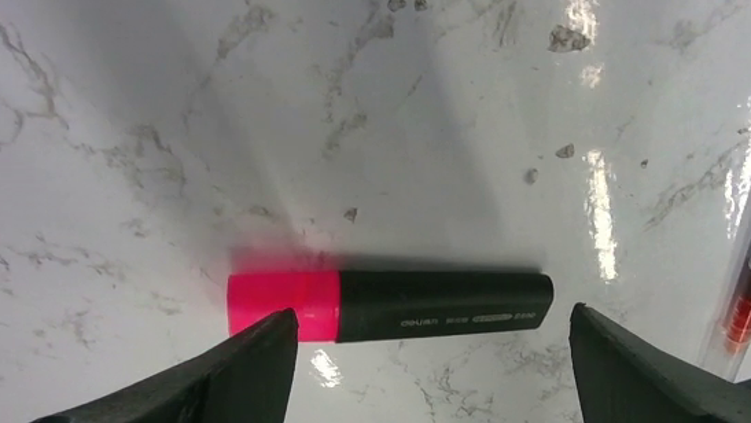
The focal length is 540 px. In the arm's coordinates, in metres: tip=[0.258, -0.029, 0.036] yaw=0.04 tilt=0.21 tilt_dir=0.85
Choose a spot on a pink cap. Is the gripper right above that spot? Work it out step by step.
Pink cap: pixel (257, 294)
Spot straight below the gripper: (418, 247)
Offset right in the image ≈ -0.049 m
Offset up in the image ≈ 0.000 m
Image right, in the arm's axes = (cos(yaw), sin(yaw)) = (cos(0.04), sin(0.04)) = (0.999, 0.040)
Image up, in the arm's axes = (-sin(yaw), cos(yaw)) = (-0.040, 0.999)
Move = offset right × image right + offset up × image up = -0.049 × (0.999, 0.040) + 0.000 × (-0.040, 0.999) = (-0.049, -0.002) m
Target = tip + move = (0.258, -0.029) + (-0.049, -0.002) = (0.209, -0.031) m
Distance to move = √((-0.049)² + (-0.002)²) = 0.049 m
Lined up (within 0.02 m)? 0.049 ≥ 0.02, so no
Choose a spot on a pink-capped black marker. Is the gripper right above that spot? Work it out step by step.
Pink-capped black marker: pixel (342, 305)
Spot straight below the gripper: (418, 247)
Offset right in the image ≈ -0.024 m
Offset up in the image ≈ -0.006 m
Image right, in the arm's axes = (cos(yaw), sin(yaw)) = (cos(0.04), sin(0.04)) = (0.999, 0.040)
Image up, in the arm's axes = (-sin(yaw), cos(yaw)) = (-0.040, 0.999)
Move = offset right × image right + offset up × image up = -0.024 × (0.999, 0.040) + (-0.006) × (-0.040, 0.999) = (-0.024, -0.007) m
Target = tip + move = (0.258, -0.029) + (-0.024, -0.007) = (0.234, -0.036) m
Distance to move = √((-0.024)² + (-0.007)²) = 0.025 m
Lined up (within 0.02 m)? 0.025 ≥ 0.02, so no
